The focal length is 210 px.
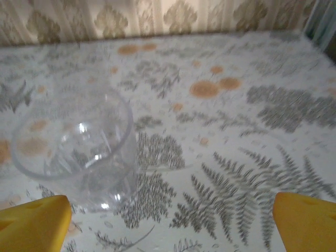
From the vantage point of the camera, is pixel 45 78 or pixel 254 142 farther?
pixel 45 78

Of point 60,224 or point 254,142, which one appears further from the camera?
point 254,142

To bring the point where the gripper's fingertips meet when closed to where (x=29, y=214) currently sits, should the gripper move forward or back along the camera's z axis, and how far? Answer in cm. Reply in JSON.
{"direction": "back", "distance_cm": 2.2}

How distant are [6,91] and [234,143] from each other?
353mm

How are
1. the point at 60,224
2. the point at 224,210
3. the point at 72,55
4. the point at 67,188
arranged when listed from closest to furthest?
1. the point at 60,224
2. the point at 67,188
3. the point at 224,210
4. the point at 72,55

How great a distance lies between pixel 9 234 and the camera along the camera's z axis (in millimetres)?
61

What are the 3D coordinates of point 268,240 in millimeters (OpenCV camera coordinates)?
(83, 96, 170)

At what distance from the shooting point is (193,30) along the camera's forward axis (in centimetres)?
43.0

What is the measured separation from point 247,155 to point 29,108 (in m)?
0.301

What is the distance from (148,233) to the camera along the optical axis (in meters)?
0.178

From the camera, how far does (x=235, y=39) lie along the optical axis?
0.394 meters

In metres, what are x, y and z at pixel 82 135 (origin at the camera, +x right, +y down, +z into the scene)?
(-0.096, 0.011, 0.227)

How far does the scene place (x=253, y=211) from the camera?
186 millimetres

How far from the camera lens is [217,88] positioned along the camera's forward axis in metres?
0.303

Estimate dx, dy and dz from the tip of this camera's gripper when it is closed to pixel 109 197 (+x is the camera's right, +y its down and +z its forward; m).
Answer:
(-0.052, 0.026, 0.082)

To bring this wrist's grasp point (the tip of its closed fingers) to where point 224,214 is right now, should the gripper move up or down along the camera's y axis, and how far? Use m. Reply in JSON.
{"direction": "down", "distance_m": 0.045}

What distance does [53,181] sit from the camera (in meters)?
0.119

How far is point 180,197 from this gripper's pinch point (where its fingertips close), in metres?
0.110

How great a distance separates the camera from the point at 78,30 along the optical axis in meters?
0.418

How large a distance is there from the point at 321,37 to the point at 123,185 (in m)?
0.460

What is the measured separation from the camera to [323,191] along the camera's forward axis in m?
0.194

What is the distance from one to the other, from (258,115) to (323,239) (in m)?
0.214

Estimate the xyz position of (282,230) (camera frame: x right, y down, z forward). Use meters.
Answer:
(0.049, 0.045, 0.087)

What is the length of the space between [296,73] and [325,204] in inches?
11.78

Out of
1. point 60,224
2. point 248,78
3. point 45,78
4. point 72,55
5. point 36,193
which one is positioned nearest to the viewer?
point 60,224

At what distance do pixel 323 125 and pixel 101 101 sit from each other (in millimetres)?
265

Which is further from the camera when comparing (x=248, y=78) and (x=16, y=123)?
(x=248, y=78)
